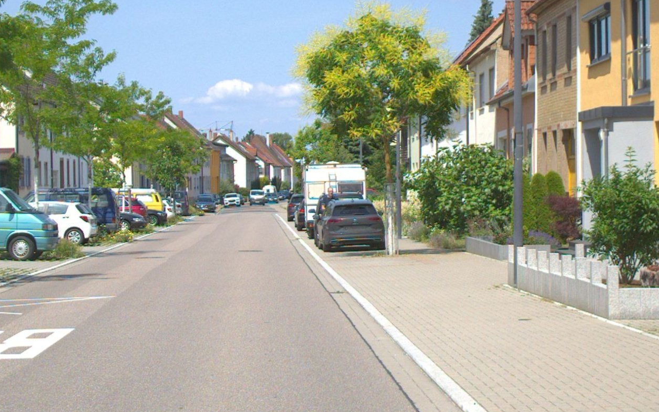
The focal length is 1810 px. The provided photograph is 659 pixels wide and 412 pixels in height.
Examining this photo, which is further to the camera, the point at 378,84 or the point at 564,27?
the point at 564,27

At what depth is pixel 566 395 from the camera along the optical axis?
13.8m

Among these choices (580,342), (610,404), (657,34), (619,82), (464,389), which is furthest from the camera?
(619,82)

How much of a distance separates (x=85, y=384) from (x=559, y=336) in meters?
5.90

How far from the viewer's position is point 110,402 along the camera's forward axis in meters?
13.6

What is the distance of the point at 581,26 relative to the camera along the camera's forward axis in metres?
48.3

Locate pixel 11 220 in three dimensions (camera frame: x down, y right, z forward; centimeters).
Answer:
(37, -813, 4602)

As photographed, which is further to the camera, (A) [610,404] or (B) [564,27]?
(B) [564,27]

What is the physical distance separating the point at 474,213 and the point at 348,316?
106ft

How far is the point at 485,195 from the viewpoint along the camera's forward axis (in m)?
54.5

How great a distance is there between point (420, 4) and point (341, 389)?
98.4 feet

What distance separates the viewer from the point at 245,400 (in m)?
13.7

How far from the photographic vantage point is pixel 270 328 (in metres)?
21.0

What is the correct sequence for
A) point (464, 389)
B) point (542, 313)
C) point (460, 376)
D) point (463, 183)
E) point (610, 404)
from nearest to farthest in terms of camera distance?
point (610, 404) → point (464, 389) → point (460, 376) → point (542, 313) → point (463, 183)

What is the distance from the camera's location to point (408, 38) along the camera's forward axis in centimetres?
4340

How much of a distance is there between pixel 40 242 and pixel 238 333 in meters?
26.3

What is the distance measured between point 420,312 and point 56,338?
5.68 metres

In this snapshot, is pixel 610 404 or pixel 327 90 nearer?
pixel 610 404

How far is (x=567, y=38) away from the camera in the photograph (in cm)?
5142

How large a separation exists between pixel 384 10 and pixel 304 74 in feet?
8.60

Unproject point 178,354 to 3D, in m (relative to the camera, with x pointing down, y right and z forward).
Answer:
(1.46, -1.50, 17.87)

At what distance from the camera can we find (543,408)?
43.0 feet

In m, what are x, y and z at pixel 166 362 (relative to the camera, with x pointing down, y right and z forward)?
(1.46, -1.54, 16.99)
